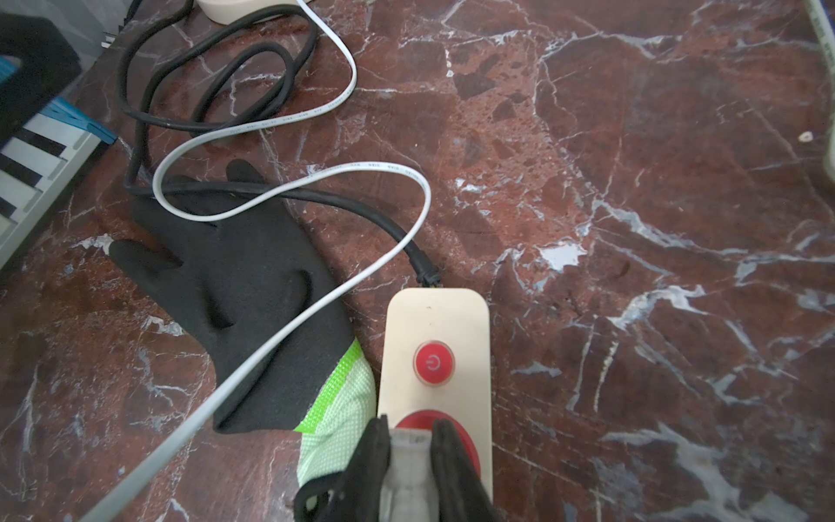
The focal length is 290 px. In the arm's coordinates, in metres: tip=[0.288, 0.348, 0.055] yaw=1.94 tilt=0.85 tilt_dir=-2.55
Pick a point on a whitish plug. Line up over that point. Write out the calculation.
Whitish plug: at (407, 470)
Going straight down, the gripper lands at: (409, 430)
Error right in the picture ≈ 0.004 m
Error up in the picture ≈ -0.007 m
Picture right, in the arm's axes = (cos(yaw), sin(yaw)) = (cos(1.94), sin(1.94)) = (-0.361, 0.933)
Picture up, in the arm's axes = (-sin(yaw), cos(yaw)) = (-0.933, -0.361)
Move = error right × picture right + error up × picture up = 0.004 × (-0.361, 0.933) + (-0.007) × (-0.933, -0.361) = (0.005, 0.006) m
Target = tip + move = (0.288, 0.348) + (0.005, 0.006) = (0.293, 0.354) m
Length of the move = √(0.005² + 0.006²) = 0.008 m
Lined up before the move (within 0.02 m)? 0.008 < 0.02, so yes
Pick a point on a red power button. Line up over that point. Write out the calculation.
Red power button: at (433, 363)
Going straight down, the gripper lands at: (409, 430)
Error right in the picture ≈ 0.004 m
Error up in the picture ≈ 0.020 m
Picture right, in the arm's axes = (cos(yaw), sin(yaw)) = (cos(1.94), sin(1.94)) = (-0.361, 0.933)
Picture up, in the arm's axes = (-sin(yaw), cos(yaw)) = (-0.933, -0.361)
Move = error right × picture right + error up × picture up = 0.004 × (-0.361, 0.933) + 0.020 × (-0.933, -0.361) = (-0.020, -0.003) m
Target = tip + move = (0.288, 0.348) + (-0.020, -0.003) = (0.268, 0.345) m
Length of the move = √((-0.020)² + (-0.003)²) = 0.02022 m
Lined up before the move (within 0.02 m)? 0.02022 ≥ 0.02, so no
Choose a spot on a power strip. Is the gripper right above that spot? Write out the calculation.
Power strip: at (436, 316)
Going straight down, the gripper lands at: (409, 430)
Error right in the picture ≈ 0.006 m
Error up in the picture ≈ 0.038 m
Picture right, in the arm's axes = (cos(yaw), sin(yaw)) = (cos(1.94), sin(1.94)) = (-0.361, 0.933)
Picture up, in the arm's axes = (-sin(yaw), cos(yaw)) = (-0.933, -0.361)
Move = error right × picture right + error up × picture up = 0.006 × (-0.361, 0.933) + 0.038 × (-0.933, -0.361) = (-0.038, -0.008) m
Target = tip + move = (0.288, 0.348) + (-0.038, -0.008) = (0.250, 0.340) m
Length of the move = √((-0.038)² + (-0.008)²) = 0.039 m
Lined up (within 0.02 m)? 0.039 ≥ 0.02, so no
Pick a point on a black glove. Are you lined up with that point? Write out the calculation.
Black glove: at (235, 271)
Going straight down, the gripper lands at: (409, 430)
Error right in the picture ≈ -0.122 m
Error up in the picture ≈ 0.073 m
Picture right, in the arm's axes = (cos(yaw), sin(yaw)) = (cos(1.94), sin(1.94)) = (-0.361, 0.933)
Picture up, in the arm's axes = (-sin(yaw), cos(yaw)) = (-0.933, -0.361)
Move = error right × picture right + error up × picture up = -0.122 × (-0.361, 0.933) + 0.073 × (-0.933, -0.361) = (-0.024, -0.140) m
Target = tip + move = (0.288, 0.348) + (-0.024, -0.140) = (0.264, 0.208) m
Length of the move = √((-0.024)² + (-0.140)²) = 0.142 m
Lined up (within 0.02 m)? 0.142 ≥ 0.02, so no
